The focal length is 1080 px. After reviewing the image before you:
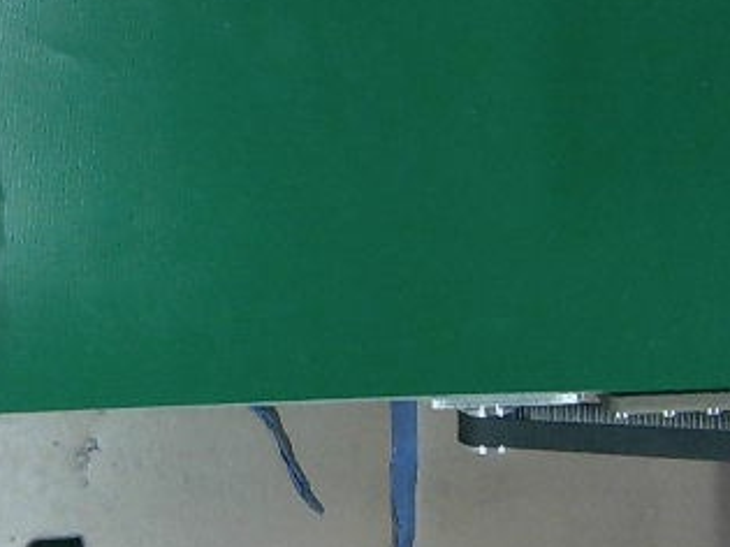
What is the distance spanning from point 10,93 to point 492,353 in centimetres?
16.3

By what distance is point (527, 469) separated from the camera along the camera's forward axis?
41.3cm

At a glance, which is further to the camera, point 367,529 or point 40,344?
point 367,529

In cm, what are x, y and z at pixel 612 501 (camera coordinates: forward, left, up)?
(41.7, -9.2, -8.5)

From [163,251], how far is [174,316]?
0.02 m

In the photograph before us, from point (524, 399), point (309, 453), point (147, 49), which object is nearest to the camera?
point (147, 49)

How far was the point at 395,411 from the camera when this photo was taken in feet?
1.34

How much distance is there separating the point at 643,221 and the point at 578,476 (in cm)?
12.7

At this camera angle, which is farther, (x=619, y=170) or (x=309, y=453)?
(x=309, y=453)

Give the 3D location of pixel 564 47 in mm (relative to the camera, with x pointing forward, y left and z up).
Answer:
(317, -59, 67)

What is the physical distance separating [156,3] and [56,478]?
7.48 inches

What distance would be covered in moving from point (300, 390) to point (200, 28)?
0.368 ft

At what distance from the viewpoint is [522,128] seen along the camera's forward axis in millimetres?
321

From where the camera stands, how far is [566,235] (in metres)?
0.33

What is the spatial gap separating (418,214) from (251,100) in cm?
6.0

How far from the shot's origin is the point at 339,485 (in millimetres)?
411

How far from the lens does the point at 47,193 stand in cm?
31.8

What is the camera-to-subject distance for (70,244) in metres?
0.32

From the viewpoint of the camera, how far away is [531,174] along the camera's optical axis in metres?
0.32

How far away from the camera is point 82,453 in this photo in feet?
1.33

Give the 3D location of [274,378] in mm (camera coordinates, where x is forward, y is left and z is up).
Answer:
(328, 27, -32)

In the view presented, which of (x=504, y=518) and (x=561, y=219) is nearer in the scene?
(x=561, y=219)

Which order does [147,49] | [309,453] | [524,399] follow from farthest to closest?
[309,453] → [524,399] → [147,49]
